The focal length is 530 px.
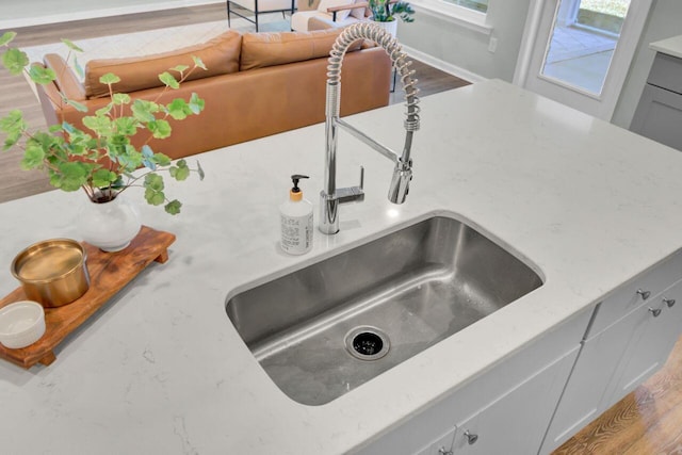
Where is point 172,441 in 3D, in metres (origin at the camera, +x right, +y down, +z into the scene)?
(-0.27, 0.34, 0.84)

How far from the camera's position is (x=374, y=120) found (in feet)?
6.08

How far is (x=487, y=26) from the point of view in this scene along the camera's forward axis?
4.57m

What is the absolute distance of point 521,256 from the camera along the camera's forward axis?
49.6 inches

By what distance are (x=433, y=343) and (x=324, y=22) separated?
10.6 feet

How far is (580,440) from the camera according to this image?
1896 millimetres

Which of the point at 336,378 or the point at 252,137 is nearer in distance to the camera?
the point at 336,378

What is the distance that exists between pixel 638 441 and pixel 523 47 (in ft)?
10.9

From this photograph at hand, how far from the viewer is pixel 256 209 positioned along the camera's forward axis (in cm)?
139

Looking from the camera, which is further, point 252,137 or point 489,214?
point 252,137

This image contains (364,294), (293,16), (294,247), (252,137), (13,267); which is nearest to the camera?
(13,267)

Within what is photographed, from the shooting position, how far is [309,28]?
4133 millimetres

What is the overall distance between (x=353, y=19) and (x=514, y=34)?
1.51 meters

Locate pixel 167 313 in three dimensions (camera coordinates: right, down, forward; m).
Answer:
(-0.35, 0.17, 1.07)

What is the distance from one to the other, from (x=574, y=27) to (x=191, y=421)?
4.22m

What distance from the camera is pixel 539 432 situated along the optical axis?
1474 mm

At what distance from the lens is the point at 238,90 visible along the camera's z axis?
106 inches

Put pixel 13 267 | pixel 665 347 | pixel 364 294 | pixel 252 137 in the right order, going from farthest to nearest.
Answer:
pixel 252 137
pixel 665 347
pixel 364 294
pixel 13 267

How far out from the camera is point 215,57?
2594 millimetres

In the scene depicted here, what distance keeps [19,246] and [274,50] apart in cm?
183

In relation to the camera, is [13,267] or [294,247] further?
[294,247]

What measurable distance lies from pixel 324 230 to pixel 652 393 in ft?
5.19

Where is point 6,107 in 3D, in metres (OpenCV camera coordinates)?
(-2.64, -0.95, 4.19)
